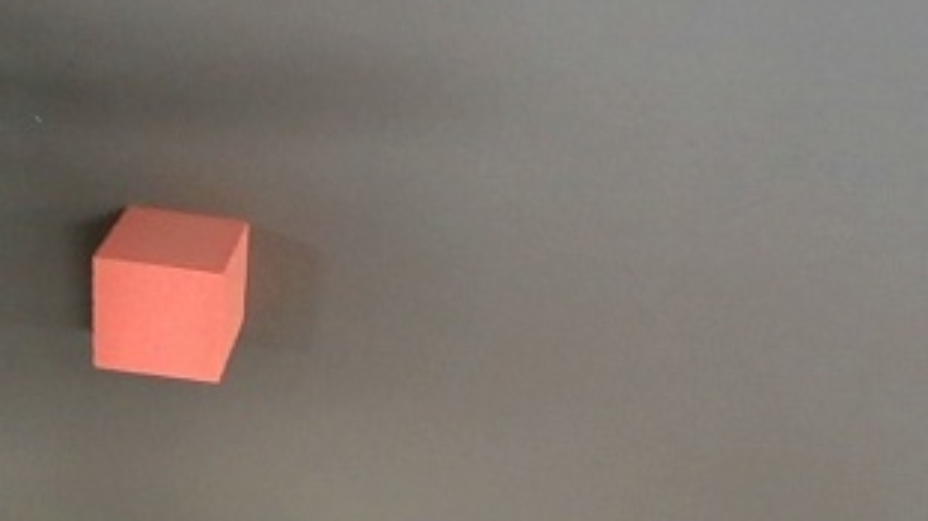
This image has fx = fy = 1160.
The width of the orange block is 3 inches.
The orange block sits 21 inches from the camera.
